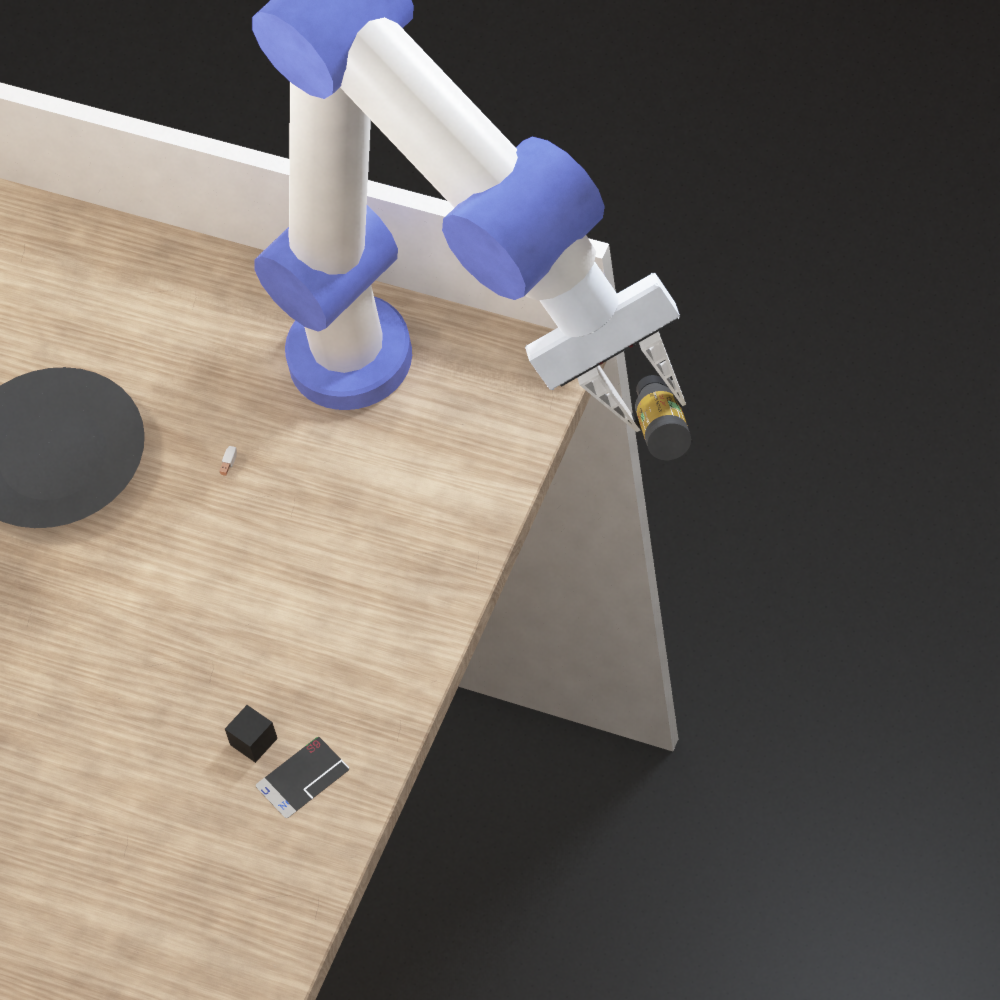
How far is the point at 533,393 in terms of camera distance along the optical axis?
431.0 cm

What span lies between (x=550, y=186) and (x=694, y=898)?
1.568 m

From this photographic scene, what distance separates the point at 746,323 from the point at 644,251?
194mm

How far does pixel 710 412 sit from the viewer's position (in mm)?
5400

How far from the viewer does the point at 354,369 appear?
4.307m

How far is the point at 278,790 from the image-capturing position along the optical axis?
13.380 ft

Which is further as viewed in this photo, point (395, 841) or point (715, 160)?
point (715, 160)

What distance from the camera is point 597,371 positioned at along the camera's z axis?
381.8 centimetres

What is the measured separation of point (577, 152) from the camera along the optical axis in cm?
566.2

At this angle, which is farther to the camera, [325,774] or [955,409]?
[955,409]

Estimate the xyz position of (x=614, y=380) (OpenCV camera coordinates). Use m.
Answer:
(0.128, -0.134, 4.395)

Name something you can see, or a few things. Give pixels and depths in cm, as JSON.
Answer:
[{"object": "bottle", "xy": [661, 419], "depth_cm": 382.9}, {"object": "card", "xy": [302, 777], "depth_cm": 408.3}]

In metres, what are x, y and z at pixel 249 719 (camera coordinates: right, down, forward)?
(-0.261, 0.229, 4.087)

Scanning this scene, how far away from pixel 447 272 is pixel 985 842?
117.5cm

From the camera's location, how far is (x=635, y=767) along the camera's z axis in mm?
5118

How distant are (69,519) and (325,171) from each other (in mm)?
562

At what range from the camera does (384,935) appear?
16.492ft

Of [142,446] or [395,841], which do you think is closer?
[142,446]
